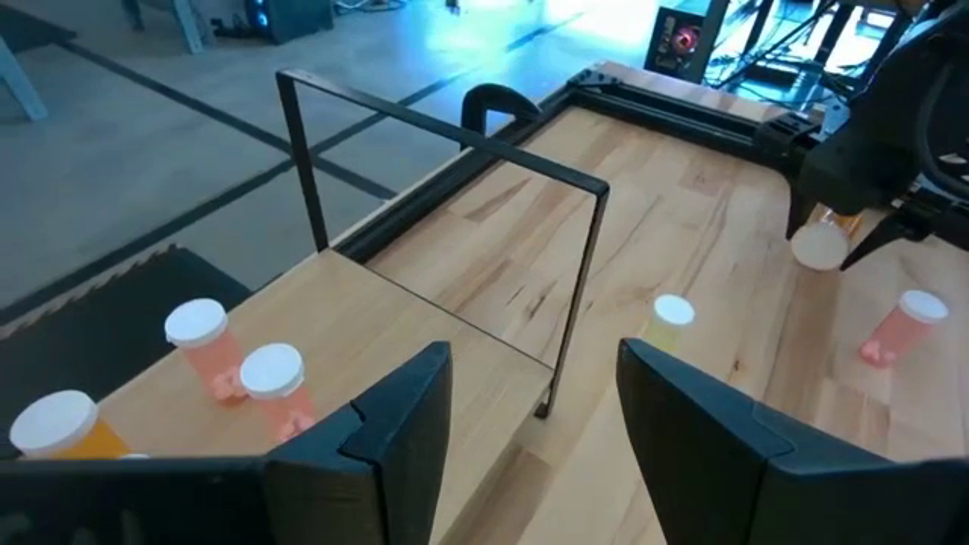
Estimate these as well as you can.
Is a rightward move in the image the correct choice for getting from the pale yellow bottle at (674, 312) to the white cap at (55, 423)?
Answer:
no
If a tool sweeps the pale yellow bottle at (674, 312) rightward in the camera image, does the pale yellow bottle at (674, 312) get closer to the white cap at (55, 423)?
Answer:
no
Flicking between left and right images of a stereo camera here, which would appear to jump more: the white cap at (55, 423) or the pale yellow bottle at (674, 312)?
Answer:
the white cap
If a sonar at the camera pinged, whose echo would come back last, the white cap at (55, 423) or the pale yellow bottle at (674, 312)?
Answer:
the pale yellow bottle
